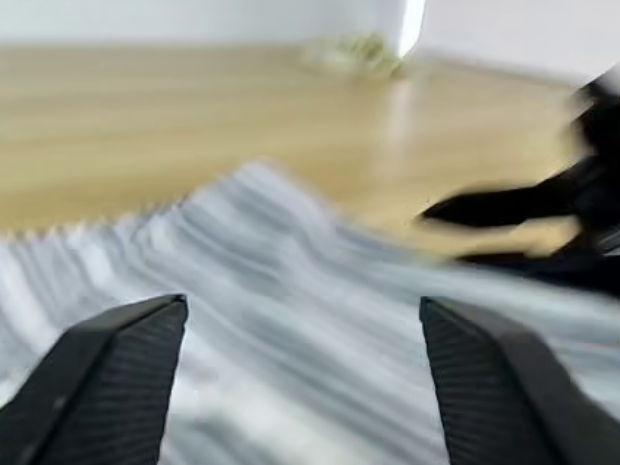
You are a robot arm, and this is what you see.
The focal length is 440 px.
### How far away does the spot at pixel [585, 239] sit from the point where this was shot?
approx. 21.5 centimetres

### Is the spot at pixel [144, 143] further away from the camera than the spot at pixel [518, 47]? Return a boolean.
false

### Could you work out the distance between the spot at pixel [144, 143] and the spot at pixel [40, 276]?
approx. 21.7 centimetres

### which one closer to camera, the spot at pixel [453, 288] or the spot at pixel [537, 59]?
the spot at pixel [453, 288]

### is the spot at pixel [40, 276] further away than 46 centimetres from cam
Return a boolean.
false

